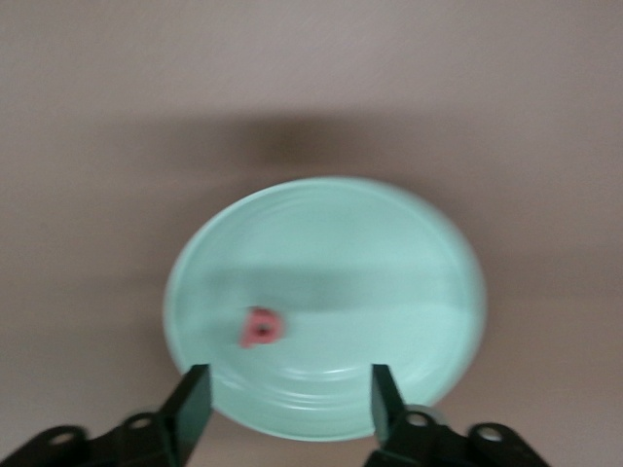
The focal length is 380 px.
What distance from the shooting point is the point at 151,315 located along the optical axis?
266 millimetres

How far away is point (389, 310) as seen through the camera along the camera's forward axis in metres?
0.260

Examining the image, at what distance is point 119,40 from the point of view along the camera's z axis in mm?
202

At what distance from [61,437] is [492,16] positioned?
258 millimetres

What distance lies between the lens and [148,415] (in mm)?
114

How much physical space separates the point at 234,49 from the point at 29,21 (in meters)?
0.107

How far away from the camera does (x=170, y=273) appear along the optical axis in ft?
0.833

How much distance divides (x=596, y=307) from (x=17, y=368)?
43.0 centimetres

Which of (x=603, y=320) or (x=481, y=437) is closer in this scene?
(x=481, y=437)

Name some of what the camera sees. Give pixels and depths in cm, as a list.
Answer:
- salmon letter (261, 326): 25.9 cm

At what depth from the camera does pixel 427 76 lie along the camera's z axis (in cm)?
21.1

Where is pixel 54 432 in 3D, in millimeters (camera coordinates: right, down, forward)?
(-71, 53, 102)

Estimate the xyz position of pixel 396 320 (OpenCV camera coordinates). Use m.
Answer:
(0.057, 0.058, 0.262)

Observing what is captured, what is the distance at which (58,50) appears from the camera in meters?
0.203

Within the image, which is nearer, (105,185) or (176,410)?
(176,410)

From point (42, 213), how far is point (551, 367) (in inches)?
14.87

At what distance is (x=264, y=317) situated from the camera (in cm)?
25.5

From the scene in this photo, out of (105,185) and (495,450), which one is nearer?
(495,450)
